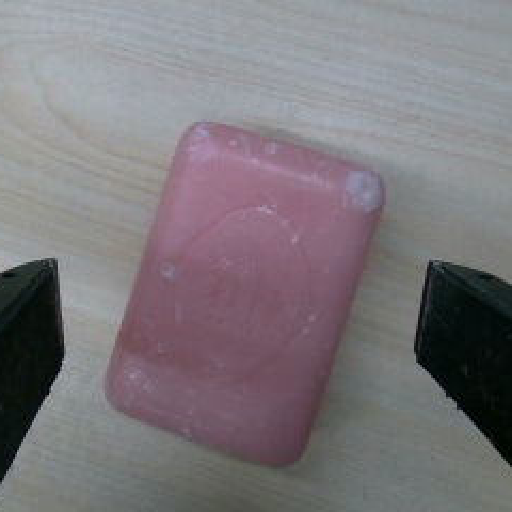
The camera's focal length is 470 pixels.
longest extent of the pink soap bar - 75 millimetres
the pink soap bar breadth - 50 millimetres
